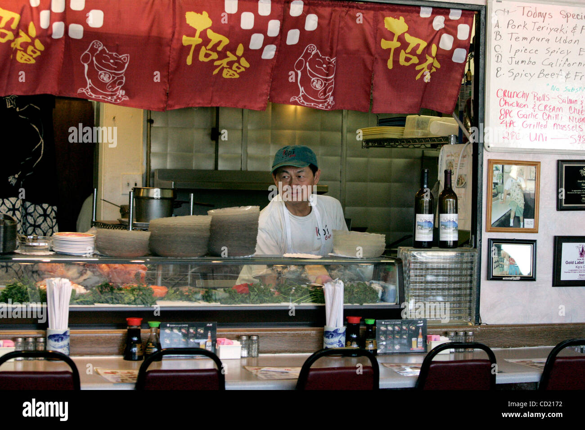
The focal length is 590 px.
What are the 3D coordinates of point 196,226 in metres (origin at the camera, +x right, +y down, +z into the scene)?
(-0.53, 0.06, 3.24)

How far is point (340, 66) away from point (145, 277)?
5.79ft

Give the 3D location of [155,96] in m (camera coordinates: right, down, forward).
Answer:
(-0.82, -0.71, 3.50)

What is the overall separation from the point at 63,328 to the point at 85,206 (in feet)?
14.9

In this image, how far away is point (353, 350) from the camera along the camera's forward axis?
102 inches

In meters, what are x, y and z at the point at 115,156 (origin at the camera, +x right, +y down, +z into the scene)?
(-2.09, -0.69, 6.92)

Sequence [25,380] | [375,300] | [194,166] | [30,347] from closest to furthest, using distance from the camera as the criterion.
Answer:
[25,380] < [30,347] < [375,300] < [194,166]

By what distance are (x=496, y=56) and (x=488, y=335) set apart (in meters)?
1.77

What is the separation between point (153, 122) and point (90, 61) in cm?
387

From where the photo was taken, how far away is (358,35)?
3.70 m

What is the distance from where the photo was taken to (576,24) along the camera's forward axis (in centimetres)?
383

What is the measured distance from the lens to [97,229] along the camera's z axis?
325 centimetres

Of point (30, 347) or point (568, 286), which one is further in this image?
point (568, 286)

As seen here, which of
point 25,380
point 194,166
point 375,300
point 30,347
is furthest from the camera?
point 194,166

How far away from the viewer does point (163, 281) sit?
10.7ft

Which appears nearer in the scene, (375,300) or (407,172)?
(375,300)

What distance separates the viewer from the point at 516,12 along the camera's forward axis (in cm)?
376

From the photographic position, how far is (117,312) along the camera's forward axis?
3146 millimetres

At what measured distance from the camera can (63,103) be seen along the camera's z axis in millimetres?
7055

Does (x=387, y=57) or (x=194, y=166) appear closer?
(x=387, y=57)

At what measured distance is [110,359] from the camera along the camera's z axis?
120 inches

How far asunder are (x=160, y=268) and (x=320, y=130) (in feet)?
15.4

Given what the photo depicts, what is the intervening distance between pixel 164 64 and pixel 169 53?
0.24ft
